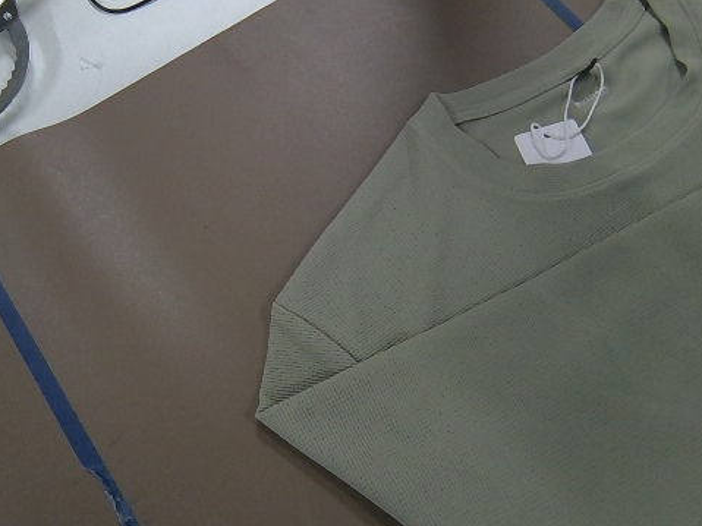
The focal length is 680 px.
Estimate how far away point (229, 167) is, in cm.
42.2
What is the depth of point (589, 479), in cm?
34.6
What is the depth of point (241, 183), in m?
0.417
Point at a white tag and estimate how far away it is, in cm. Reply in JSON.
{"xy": [557, 136], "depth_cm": 42.1}
